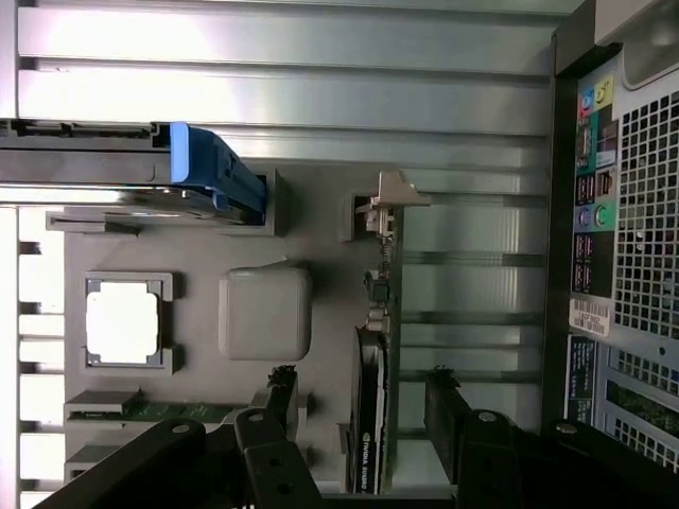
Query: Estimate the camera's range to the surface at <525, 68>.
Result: 27.0 cm.
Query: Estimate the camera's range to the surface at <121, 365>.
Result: 25.8 cm.
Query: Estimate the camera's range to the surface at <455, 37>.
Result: 27.0 cm.
